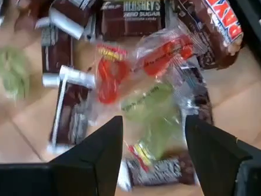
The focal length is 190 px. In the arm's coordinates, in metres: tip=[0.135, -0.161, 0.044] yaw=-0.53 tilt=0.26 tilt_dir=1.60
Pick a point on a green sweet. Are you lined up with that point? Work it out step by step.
Green sweet: pixel (150, 103)
Spot straight below the gripper: (160, 103)
Error right in the picture: about -0.009 m
Error up in the picture: about -0.001 m
Picture right, in the arm's axes = (cos(yaw), sin(yaw)) = (cos(-0.53), sin(-0.53)) = (0.863, -0.506)
Picture up, in the arm's axes = (-sin(yaw), cos(yaw)) = (0.506, 0.863)
Move = error right * picture right + error up * picture up = -0.009 * (0.863, -0.506) + (-0.001) * (0.506, 0.863) = (-0.008, 0.004) m
Goal = tip + move = (0.135, -0.161) + (-0.008, 0.004) = (0.127, -0.157) m
Distance to move = sqrt((-0.008)^2 + 0.004^2) = 0.009 m
Lined up (within 0.02 m)? 0.009 < 0.02, so yes
